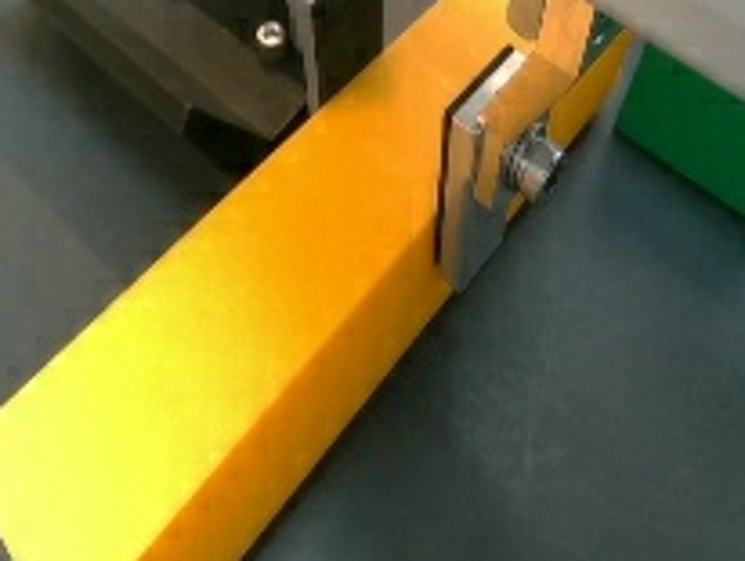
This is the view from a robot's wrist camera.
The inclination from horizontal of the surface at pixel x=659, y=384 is 0°.
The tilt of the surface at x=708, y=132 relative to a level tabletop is 89°.
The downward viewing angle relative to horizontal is 56°.
